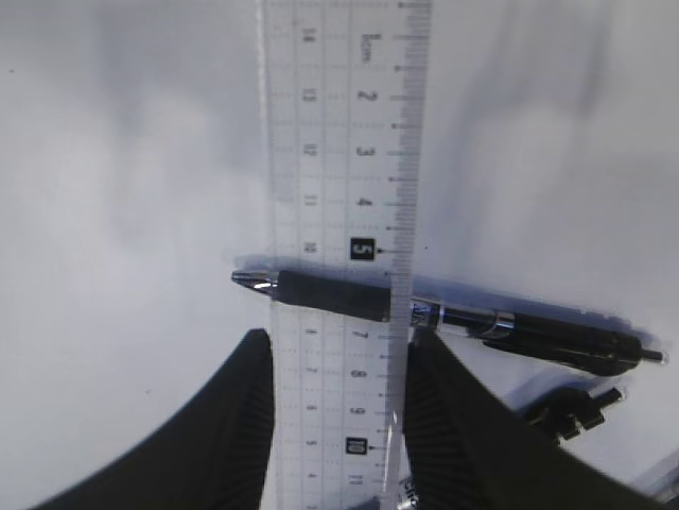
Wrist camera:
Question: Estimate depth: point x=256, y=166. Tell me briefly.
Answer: Looking through the camera, point x=256, y=166 is about 7 inches away.

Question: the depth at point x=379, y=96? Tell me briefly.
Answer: Seen from the camera, point x=379, y=96 lies at a depth of 4 inches.

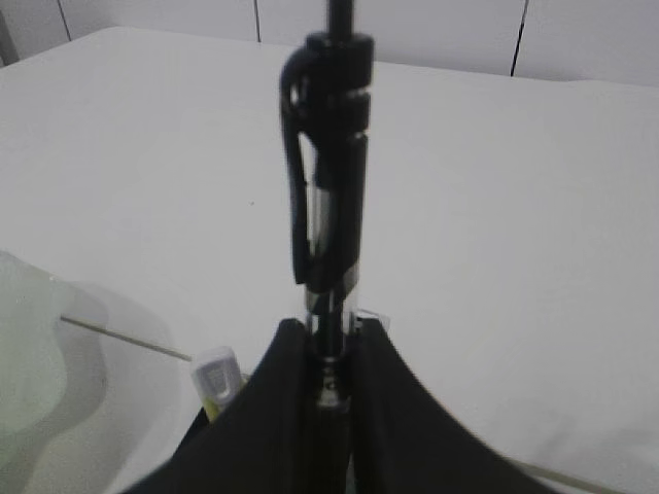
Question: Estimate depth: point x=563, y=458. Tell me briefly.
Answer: Looking through the camera, point x=563, y=458 is about 10 inches away.

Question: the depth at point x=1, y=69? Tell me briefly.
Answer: Seen from the camera, point x=1, y=69 lies at a depth of 29 inches.

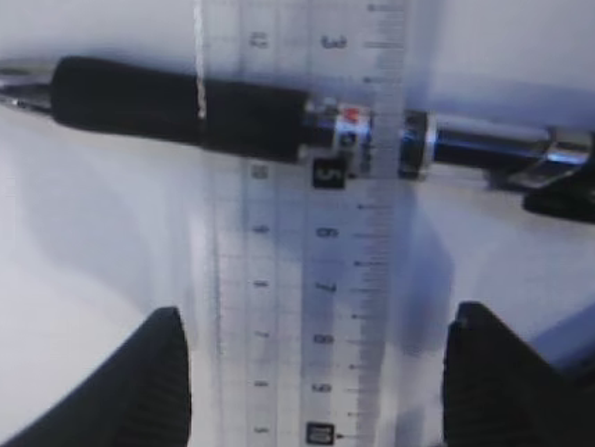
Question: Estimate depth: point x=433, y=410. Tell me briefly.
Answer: Looking through the camera, point x=433, y=410 is about 5 inches away.

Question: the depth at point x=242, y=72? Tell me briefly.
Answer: Seen from the camera, point x=242, y=72 lies at a depth of 4 inches.

